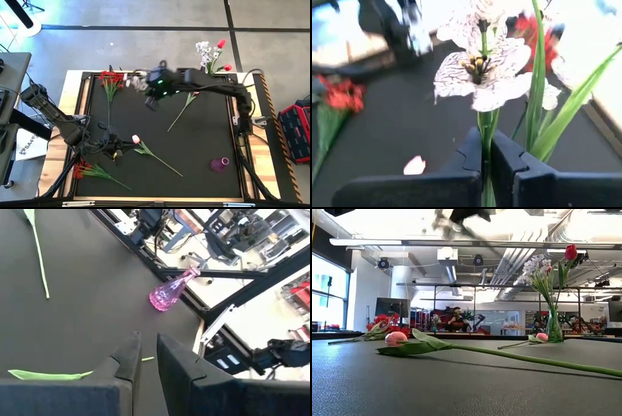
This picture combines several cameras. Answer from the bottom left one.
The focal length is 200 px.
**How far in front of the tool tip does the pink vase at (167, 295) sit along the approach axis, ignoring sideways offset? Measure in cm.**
Moving straight along its axis, the tool tip reaches the level of the pink vase at (167, 295) after 41.0 centimeters.

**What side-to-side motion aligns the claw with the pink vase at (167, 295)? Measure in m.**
In the left-right direction, the pink vase at (167, 295) is displaced from the claw by 0.080 meters right.

